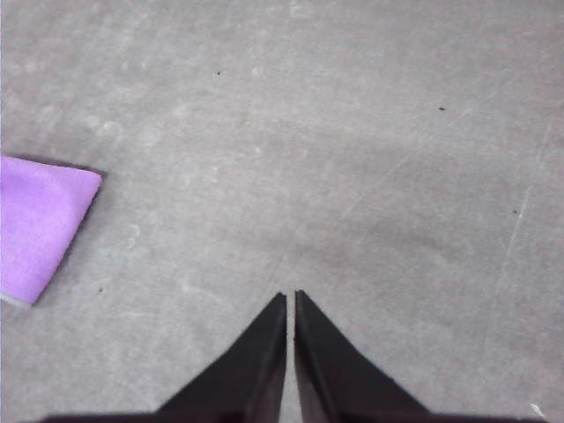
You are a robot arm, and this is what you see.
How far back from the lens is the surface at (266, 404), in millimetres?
About 78 millimetres

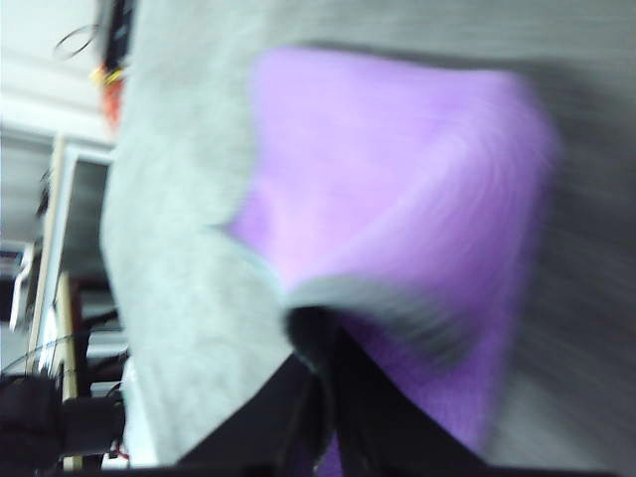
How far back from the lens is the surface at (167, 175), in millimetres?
About 452 millimetres

